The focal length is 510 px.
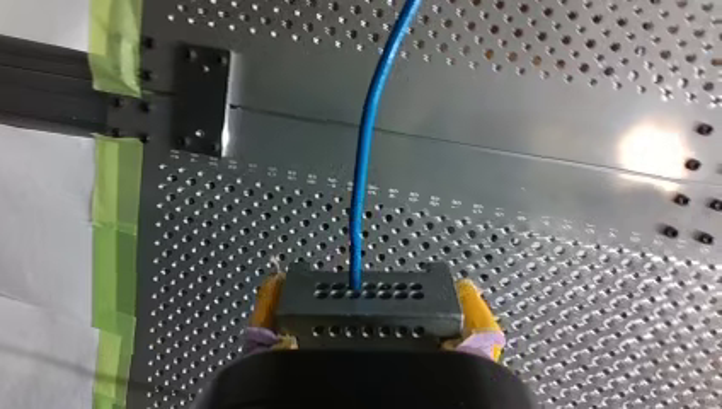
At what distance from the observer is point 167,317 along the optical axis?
1.828ft

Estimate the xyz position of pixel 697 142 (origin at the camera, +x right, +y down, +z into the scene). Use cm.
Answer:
(28.3, -6.5, 43.6)

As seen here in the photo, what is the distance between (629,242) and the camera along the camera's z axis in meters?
0.464

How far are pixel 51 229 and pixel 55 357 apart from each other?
15.7 centimetres

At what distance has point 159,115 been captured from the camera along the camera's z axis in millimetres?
502

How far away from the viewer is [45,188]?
1.781 feet

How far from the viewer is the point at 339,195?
49.5 centimetres

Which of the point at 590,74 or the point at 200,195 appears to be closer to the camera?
the point at 590,74

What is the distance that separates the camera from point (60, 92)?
0.523 metres

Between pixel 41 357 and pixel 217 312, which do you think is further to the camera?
pixel 41 357

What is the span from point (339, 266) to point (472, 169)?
163 millimetres

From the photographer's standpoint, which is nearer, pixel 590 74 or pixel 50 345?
pixel 590 74

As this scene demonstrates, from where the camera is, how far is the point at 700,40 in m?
0.417

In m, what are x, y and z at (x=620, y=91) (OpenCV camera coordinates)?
(0.218, -0.108, 0.435)

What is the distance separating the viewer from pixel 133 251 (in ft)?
1.786

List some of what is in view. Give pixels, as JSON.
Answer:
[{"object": "black connector", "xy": [370, 302]}]

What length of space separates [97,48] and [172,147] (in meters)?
0.113

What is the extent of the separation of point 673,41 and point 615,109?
67 millimetres
